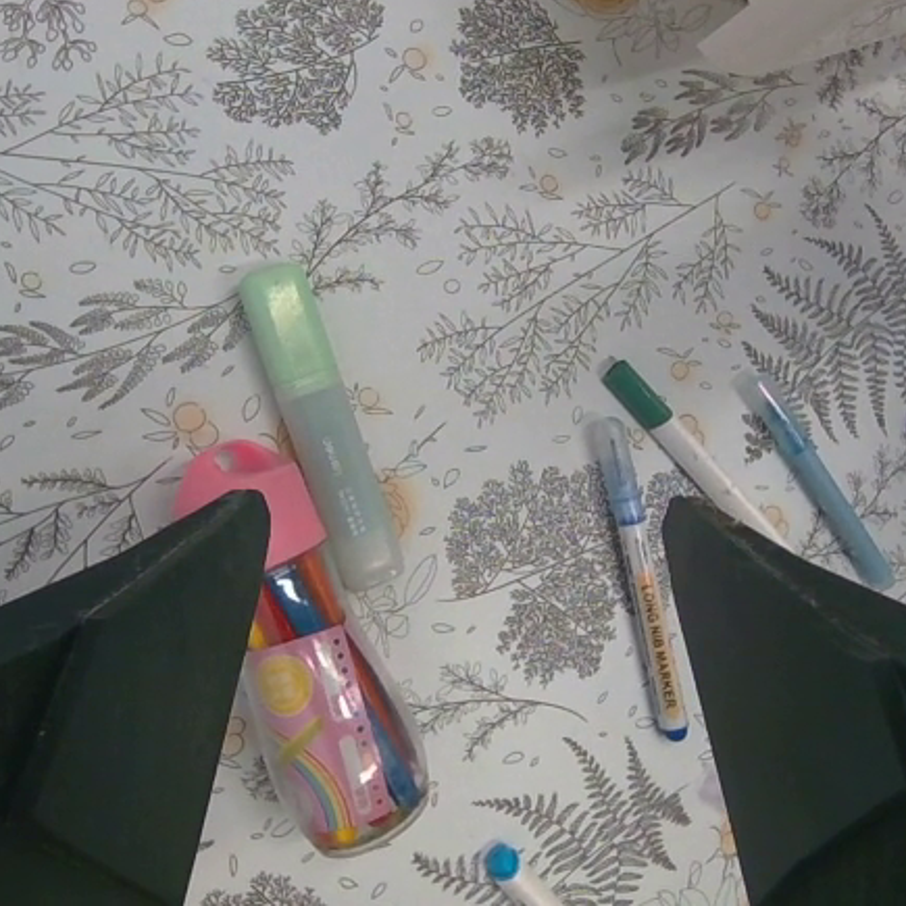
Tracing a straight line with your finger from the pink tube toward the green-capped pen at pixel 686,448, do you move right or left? Right
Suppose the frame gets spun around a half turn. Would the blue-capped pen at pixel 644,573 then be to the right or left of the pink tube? Left
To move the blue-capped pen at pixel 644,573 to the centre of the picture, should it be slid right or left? Left
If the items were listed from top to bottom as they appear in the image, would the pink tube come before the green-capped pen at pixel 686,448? No
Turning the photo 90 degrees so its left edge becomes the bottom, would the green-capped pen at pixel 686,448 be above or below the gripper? Above
